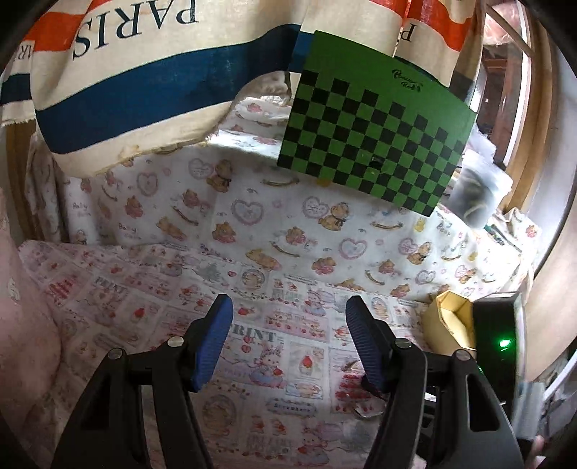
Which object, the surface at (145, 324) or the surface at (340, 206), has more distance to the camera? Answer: the surface at (340, 206)
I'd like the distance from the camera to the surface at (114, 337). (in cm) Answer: 14.7 centimetres
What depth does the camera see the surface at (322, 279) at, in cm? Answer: 29.0 centimetres
